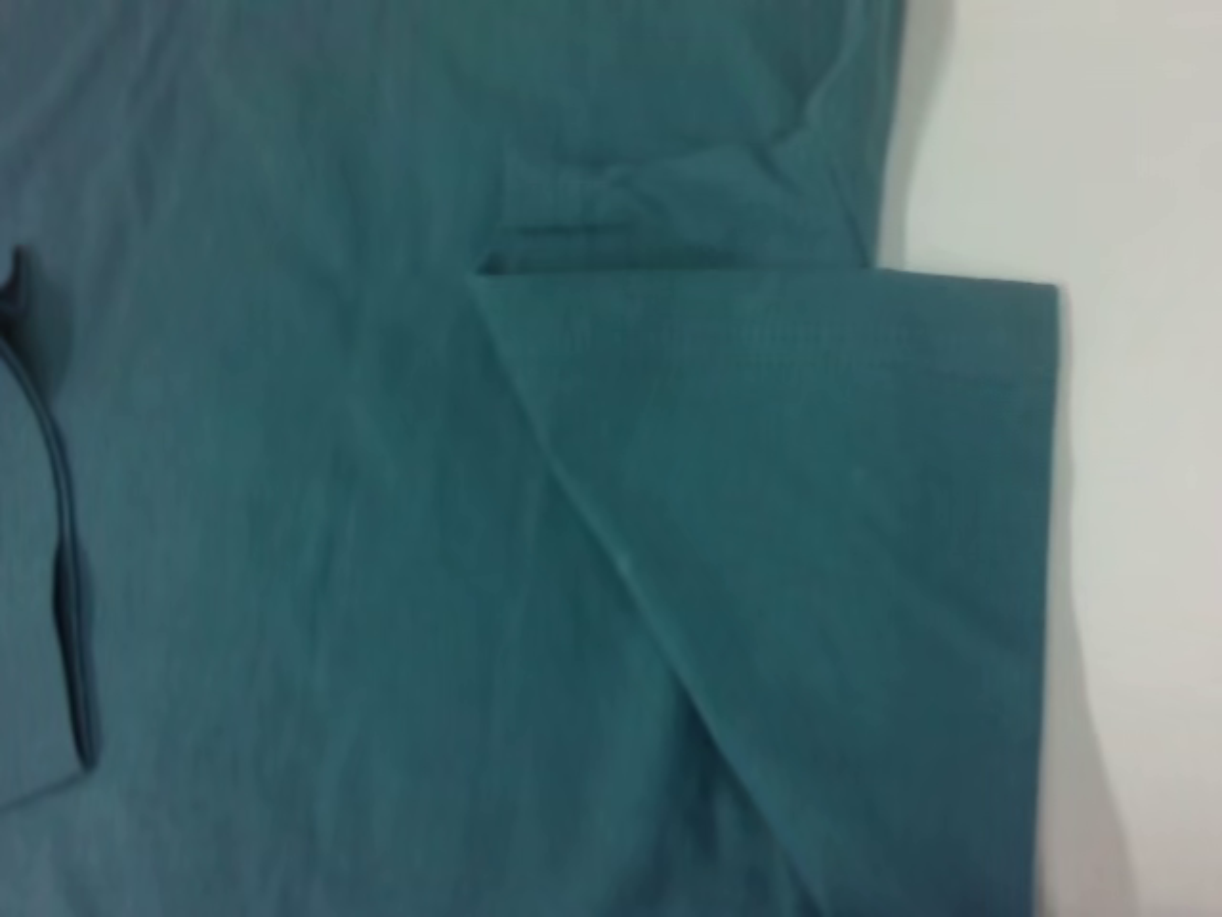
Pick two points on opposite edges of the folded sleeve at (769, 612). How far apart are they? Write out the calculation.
Real span ≈ 12.0 cm
Endpoints: (769, 274), (769, 824)
Span in pixels = 824 − 274 = 550 px
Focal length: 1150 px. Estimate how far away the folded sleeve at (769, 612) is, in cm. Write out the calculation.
Distance = focal length × real span ÷ span in pixels = 1150 × 12.0 ÷ 550 = 25.1 cm
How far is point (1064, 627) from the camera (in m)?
0.220
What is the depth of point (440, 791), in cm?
25.3
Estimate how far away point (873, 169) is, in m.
0.267
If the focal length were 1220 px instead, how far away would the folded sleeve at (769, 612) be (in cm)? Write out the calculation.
Distance = focal length × real span ÷ span in pixels = 1220 × 12.0 ÷ 550 = 26.6 cm
